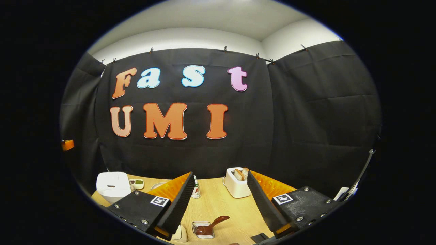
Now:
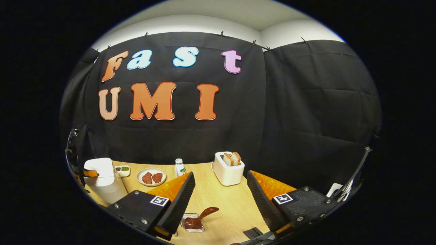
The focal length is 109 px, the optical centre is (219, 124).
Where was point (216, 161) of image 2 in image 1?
[227, 176]
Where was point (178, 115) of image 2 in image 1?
[190, 135]
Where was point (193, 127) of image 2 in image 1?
[205, 145]
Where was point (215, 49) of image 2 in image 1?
[220, 67]
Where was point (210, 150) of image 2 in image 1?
[221, 166]
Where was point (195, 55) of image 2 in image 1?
[203, 75]
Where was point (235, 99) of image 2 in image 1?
[244, 117]
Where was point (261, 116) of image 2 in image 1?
[270, 131]
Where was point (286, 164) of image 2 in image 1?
[296, 175]
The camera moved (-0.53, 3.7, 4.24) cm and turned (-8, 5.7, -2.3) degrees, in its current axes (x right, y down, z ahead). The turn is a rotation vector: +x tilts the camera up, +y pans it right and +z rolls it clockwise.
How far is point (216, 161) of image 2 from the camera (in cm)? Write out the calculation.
In image 1: (227, 176)
Lens distortion: too large to triangulate
Depth ≈ 62.2 cm
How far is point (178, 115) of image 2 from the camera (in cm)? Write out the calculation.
In image 1: (190, 135)
Lens distortion: small
Corrected for the turn = (190, 135) rotated by (8, -5.7, 2.3) degrees = (178, 118)
Parallax in y = 118 − 115 = 3 px, too small to triangulate
Depth ≈ 74.1 cm
